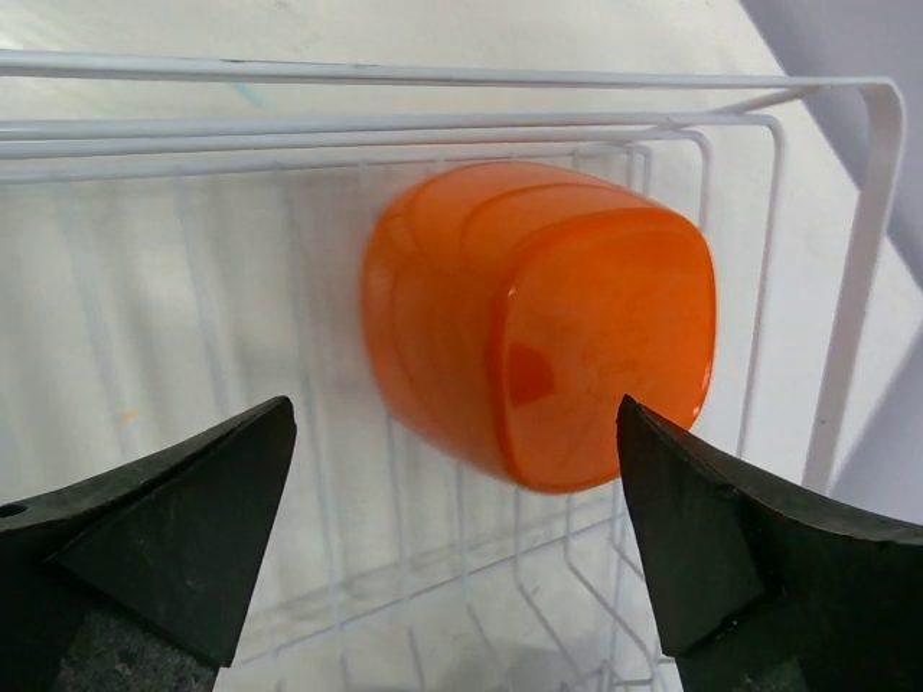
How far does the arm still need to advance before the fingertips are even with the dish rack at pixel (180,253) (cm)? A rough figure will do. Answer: Looks like 6 cm.
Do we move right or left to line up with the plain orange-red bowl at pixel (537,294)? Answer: From what I can see, right.
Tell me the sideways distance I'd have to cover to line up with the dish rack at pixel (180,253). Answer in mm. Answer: 95 mm left.
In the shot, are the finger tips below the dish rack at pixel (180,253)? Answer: Yes.
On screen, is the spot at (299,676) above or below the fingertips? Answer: In the photo, the spot at (299,676) is below the fingertips.
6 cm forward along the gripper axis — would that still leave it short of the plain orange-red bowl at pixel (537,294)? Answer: no
